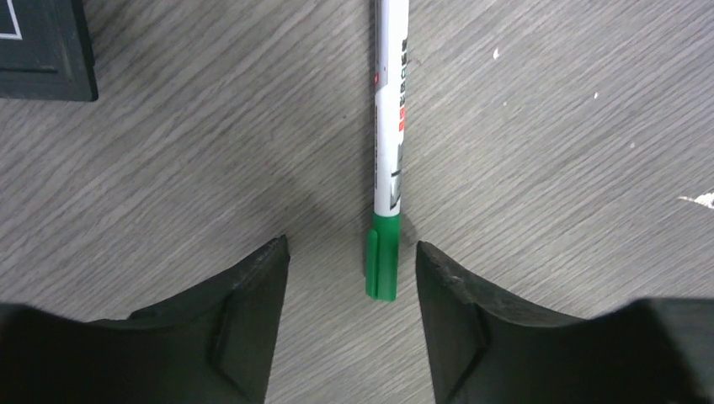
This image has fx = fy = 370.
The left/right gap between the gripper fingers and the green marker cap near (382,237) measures 1.3cm right.
